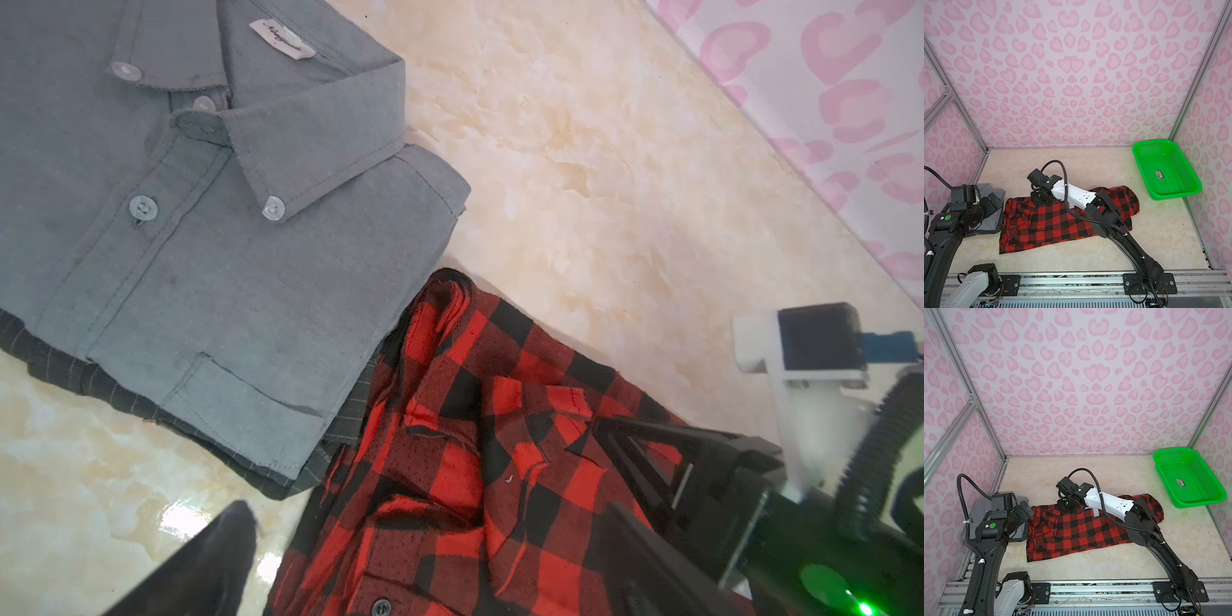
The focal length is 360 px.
Lateral offset, tool tip to the dark pinstriped garment seen at 107,381? Answer: Left: 0.164 metres.
How far is it from the fingertips to the folded grey shirt seen at 173,221? Answer: About 0.188 metres.
If we only count the gripper's forward direction, how far is the dark pinstriped garment seen at 107,381 from the fingertips? Answer: About 0.094 metres.
